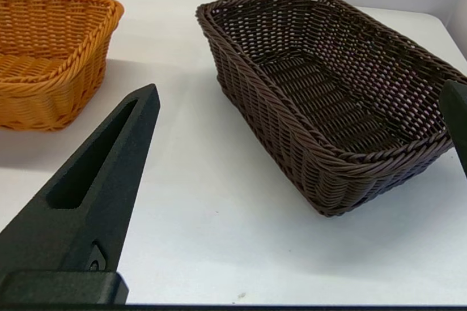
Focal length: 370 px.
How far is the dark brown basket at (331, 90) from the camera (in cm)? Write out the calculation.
Physical size ≈ 19.4 cm
Opposite edges: (255, 135), (386, 26)
Apparent size = √((386 - 255)² + (135 - 26)²) = 170 px
Depth = focal length × physical size / apparent size = 370 × 19.4 / 170 = 42.2 cm
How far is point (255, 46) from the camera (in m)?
0.482
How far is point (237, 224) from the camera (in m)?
0.314
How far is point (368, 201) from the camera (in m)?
0.338
